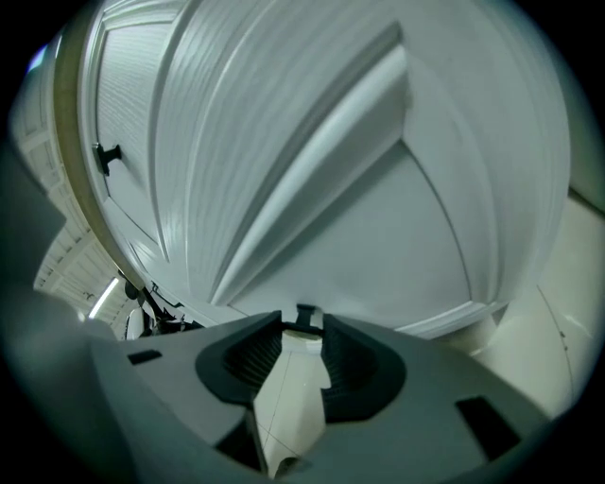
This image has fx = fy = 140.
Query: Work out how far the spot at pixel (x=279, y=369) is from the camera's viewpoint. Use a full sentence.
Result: Along the camera's viewing axis, the spot at pixel (x=279, y=369) is 19.6 in out.
